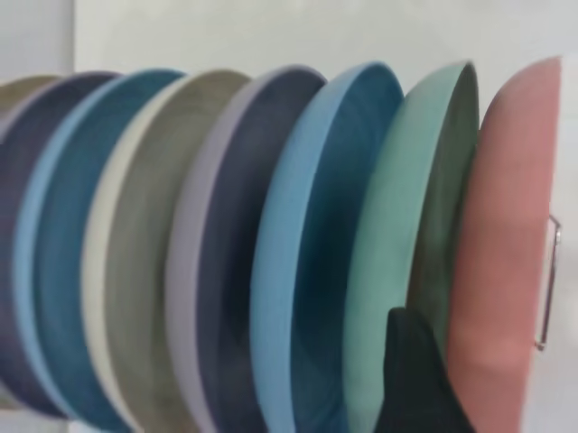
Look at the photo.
Query: How big is the depth gap between the spot at (144, 23) and the spot at (494, 43) in centimeters?
Result: 7.2
